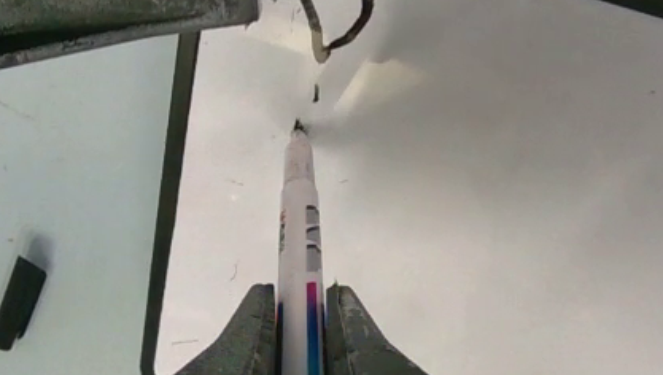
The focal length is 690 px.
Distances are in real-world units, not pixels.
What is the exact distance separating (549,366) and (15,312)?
8.87 inches

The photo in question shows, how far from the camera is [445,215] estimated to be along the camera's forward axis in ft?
0.686

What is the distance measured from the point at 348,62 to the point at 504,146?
0.050 meters

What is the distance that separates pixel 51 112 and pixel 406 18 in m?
0.207

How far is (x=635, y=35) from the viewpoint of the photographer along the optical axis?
0.576 ft

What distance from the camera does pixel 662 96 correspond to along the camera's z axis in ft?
0.601

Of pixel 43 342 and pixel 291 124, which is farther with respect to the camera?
pixel 43 342

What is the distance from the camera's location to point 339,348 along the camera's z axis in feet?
0.337

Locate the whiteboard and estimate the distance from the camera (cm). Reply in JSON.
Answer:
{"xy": [612, 202], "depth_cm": 20.3}

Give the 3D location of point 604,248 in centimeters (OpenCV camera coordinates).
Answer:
(8.4, 1.9, 21.3)

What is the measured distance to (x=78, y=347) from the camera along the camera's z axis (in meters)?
0.304

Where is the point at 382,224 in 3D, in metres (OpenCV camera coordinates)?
(0.015, 0.012, 0.213)

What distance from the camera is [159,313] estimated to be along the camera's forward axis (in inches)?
9.71

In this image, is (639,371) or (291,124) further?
(639,371)

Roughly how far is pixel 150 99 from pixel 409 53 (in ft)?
0.589

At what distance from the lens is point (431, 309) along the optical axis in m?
0.233

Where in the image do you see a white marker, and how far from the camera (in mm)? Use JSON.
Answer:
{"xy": [302, 234], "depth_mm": 150}

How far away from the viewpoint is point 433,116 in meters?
0.191
